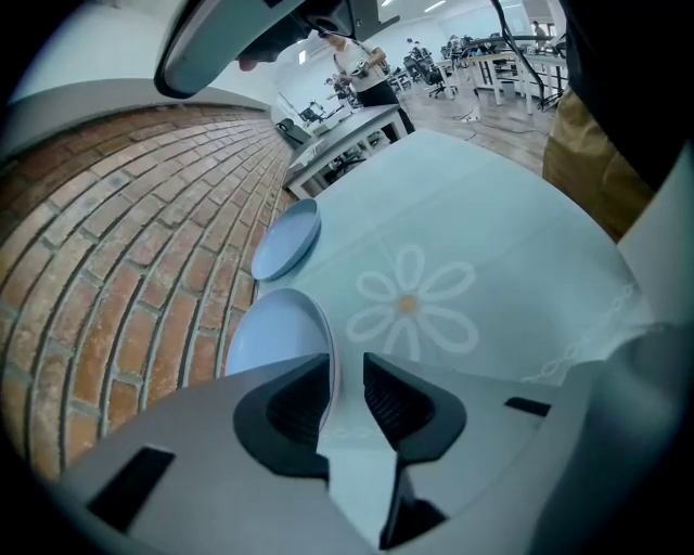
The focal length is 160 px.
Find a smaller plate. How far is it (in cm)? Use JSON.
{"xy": [287, 241], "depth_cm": 44.3}
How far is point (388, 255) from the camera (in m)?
0.244
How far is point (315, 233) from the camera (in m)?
0.362
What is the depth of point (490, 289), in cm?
14.8
